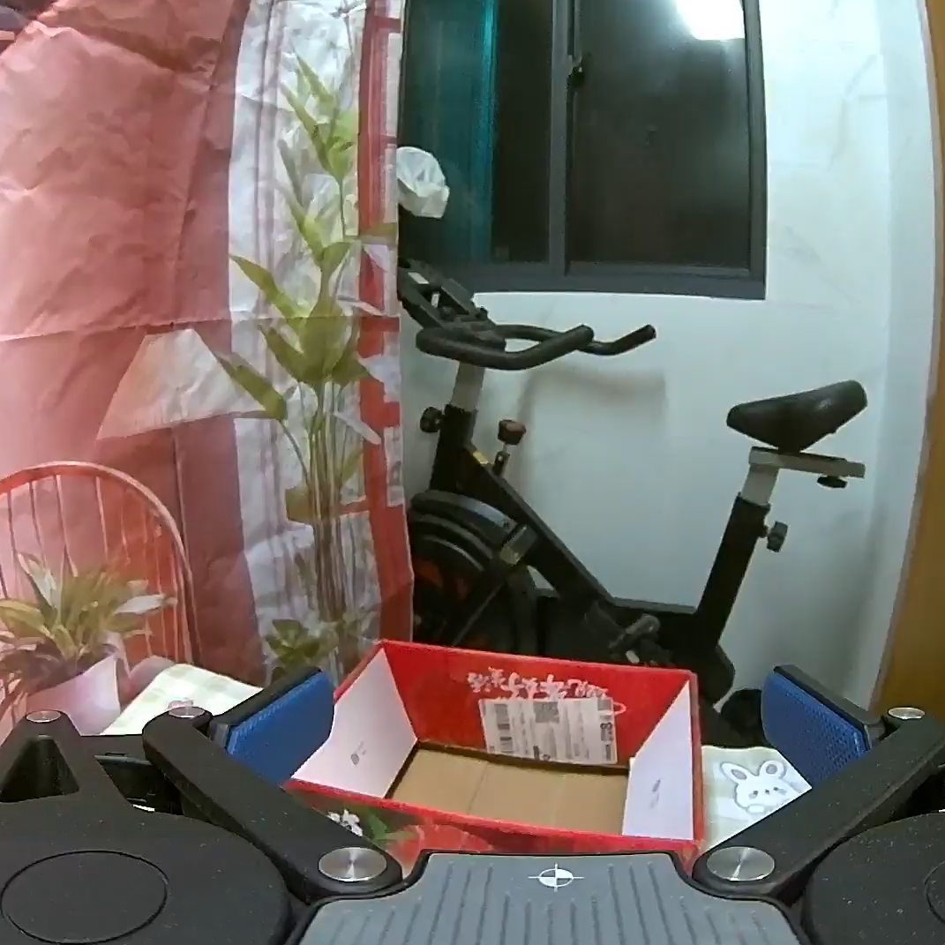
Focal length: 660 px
- Versus the plant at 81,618, is the white shipping label further right or further left in the image?
(A) left
(B) right
- B
- As the image shows it, is the box at 448,749 left or right of the plant?
(A) right
(B) left
- A
